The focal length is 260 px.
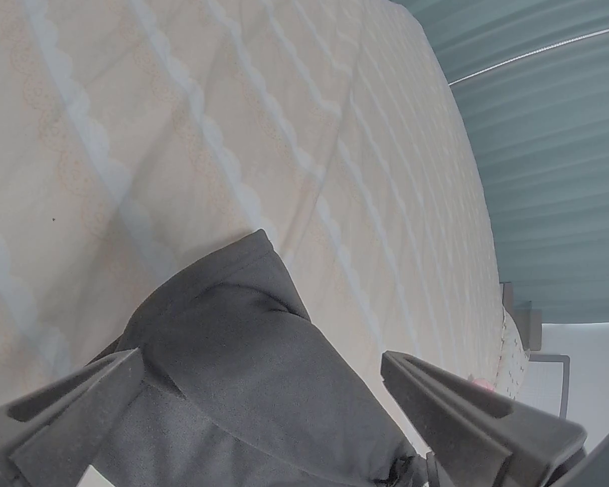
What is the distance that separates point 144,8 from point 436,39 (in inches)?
59.88

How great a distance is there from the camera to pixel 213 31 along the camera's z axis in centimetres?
17.6

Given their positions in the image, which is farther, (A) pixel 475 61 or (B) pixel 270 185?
(A) pixel 475 61

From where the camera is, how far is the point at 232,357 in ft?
0.474

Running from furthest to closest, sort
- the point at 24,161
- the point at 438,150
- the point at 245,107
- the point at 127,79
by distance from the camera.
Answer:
the point at 438,150
the point at 245,107
the point at 127,79
the point at 24,161

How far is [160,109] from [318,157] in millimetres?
153

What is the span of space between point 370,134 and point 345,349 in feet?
0.875

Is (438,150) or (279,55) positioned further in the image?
(438,150)

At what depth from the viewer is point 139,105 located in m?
0.132

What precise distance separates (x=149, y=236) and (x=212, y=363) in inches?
3.29

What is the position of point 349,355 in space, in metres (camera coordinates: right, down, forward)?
(0.049, 0.114, 0.259)

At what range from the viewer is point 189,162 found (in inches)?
6.16

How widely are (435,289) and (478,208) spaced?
65.9cm

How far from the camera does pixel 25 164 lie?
0.084 m

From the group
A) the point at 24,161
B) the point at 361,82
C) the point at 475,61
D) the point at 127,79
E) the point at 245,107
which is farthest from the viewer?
the point at 475,61

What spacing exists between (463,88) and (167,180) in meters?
1.553

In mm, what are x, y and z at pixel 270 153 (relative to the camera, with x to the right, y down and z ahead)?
(-27, -75, 209)

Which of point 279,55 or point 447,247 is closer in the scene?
point 279,55

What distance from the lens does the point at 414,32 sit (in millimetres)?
725

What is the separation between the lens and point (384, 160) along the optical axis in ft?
1.147

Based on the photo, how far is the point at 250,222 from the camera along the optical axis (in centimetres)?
18.8

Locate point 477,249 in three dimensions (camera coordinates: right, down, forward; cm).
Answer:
(57.5, 2.4, 79.9)

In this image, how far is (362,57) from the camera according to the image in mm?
365
